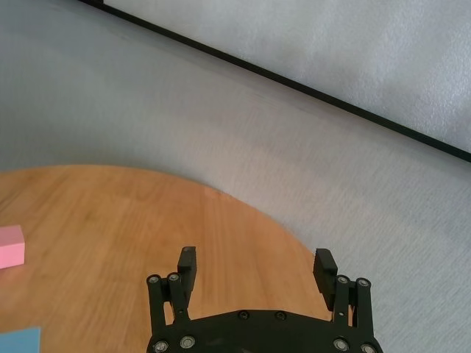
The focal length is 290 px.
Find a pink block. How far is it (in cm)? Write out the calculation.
Position in the image: (12, 240)
Endpoints: (12, 226), (12, 265)
Size in the image = 265 - 226 = 39 px
Physical size ~ 4.1 cm
Depth = focal length * physical size / size in the image = 290 * 4.1 / 39 = 30.5 cm
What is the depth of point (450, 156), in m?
0.426
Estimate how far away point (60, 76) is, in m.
0.655
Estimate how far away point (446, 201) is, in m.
0.446
